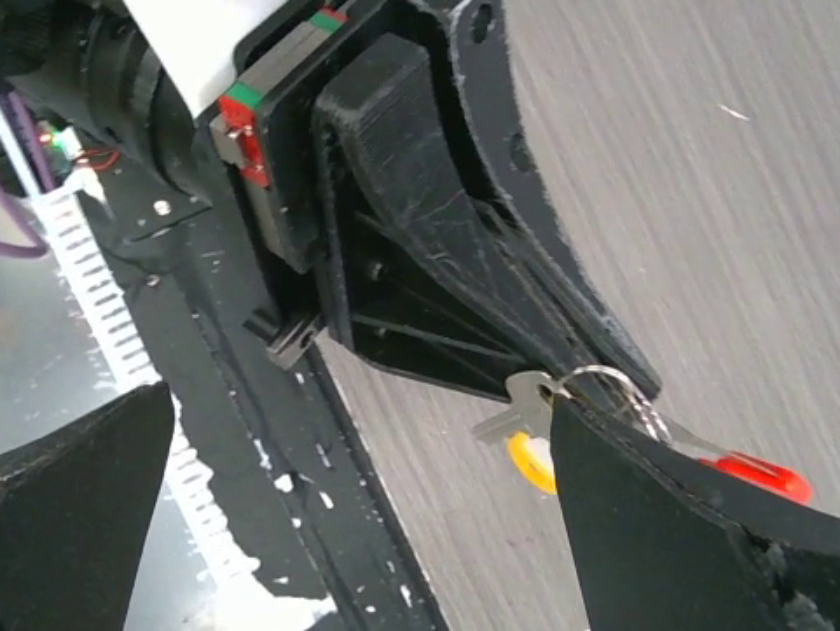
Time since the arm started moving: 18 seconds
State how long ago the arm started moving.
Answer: The arm started moving 18 seconds ago.
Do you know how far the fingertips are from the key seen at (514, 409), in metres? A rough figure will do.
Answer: 0.06
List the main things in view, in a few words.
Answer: Robot grippers, keys on a ring, cables
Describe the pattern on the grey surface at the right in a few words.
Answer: Fine, streaky wood-like grain
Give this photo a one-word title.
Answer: Keys
